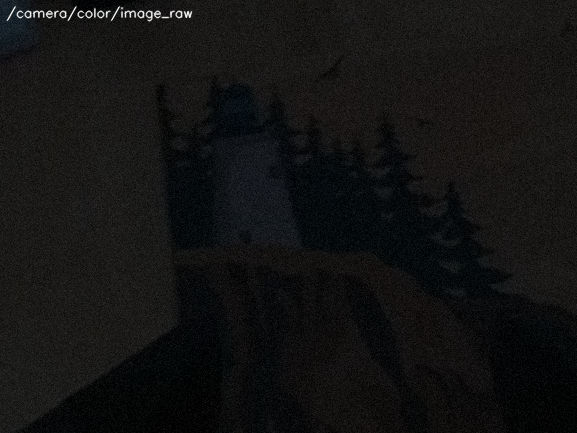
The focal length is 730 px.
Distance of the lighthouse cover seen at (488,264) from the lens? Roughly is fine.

19 cm.

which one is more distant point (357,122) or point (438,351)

Point (357,122).

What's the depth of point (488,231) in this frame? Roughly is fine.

19 cm.

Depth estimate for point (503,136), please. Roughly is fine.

20 cm.

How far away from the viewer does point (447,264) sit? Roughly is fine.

19 cm.

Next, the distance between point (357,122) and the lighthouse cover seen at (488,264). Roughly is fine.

5 cm.

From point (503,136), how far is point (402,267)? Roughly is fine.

5 cm.

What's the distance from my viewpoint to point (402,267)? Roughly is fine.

19 cm.

